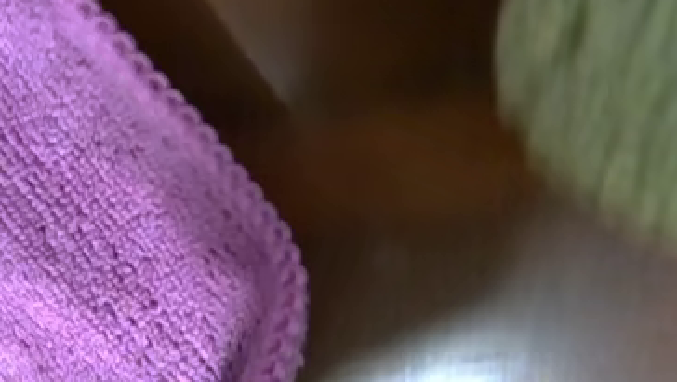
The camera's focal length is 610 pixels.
From the lens, pixel (97, 187) is about 8.6 centimetres away.
The distance between the lens and pixel (374, 136) is 7.6 centimetres.
Pixel (192, 313) has a depth from the camera of 9.1 centimetres.
The straight-line distance between pixel (97, 187) and pixel (54, 300) is 2.4 centimetres.
In camera coordinates, pixel (378, 230) has a depth of 8.2 centimetres.
Going straight from pixel (192, 313) to pixel (534, 369) covers 5.0 centimetres.
The z-distance from the camera to pixel (242, 116) is 7.8 centimetres.
